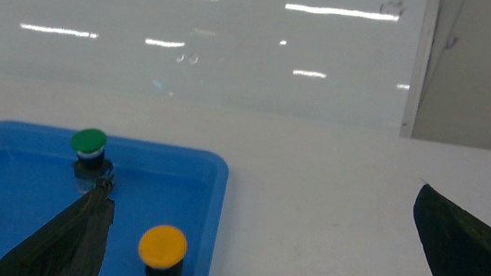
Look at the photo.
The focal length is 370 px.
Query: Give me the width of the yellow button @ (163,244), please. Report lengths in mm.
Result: 37 millimetres
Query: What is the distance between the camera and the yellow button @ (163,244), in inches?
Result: 11.6 inches
